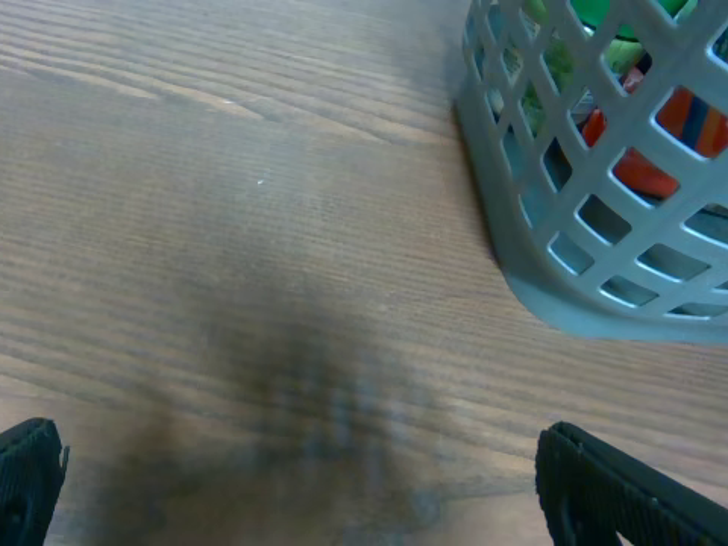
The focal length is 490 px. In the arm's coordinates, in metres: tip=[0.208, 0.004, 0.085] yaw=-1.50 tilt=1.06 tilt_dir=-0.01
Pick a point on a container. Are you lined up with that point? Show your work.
Container: pixel (598, 310)
Going straight down, the gripper lands at: (256, 520)
Gap right in the image ≈ 0.142 m
Gap up in the image ≈ 0.082 m
Image right, in the arm's axes = (cos(yaw), sin(yaw)) = (cos(-1.50), sin(-1.50)) = (0.071, -0.997)
Image up, in the arm's axes = (-sin(yaw), cos(yaw)) = (0.997, 0.071)
Move = gap right × image right + gap up × image up = 0.142 × (0.071, -0.997) + 0.082 × (0.997, 0.071) = (0.092, -0.136) m
Target = tip + move = (0.208, 0.004) + (0.092, -0.136) = (0.300, -0.132) m
Distance to move = √(0.092² + (-0.136)²) = 0.164 m
Lined up (within 0.02 m)? 0.164 ≥ 0.02, so no
